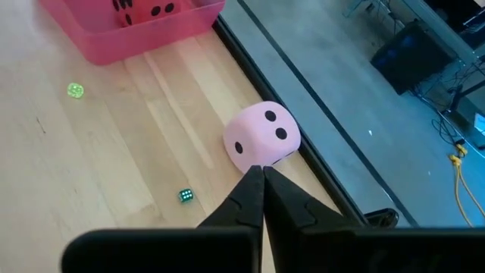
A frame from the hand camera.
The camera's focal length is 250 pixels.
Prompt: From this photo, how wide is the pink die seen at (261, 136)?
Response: about 10.4cm

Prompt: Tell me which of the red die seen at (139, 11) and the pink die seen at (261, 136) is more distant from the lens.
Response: the red die

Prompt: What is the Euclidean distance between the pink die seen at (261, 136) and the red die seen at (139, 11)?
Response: about 28.0cm

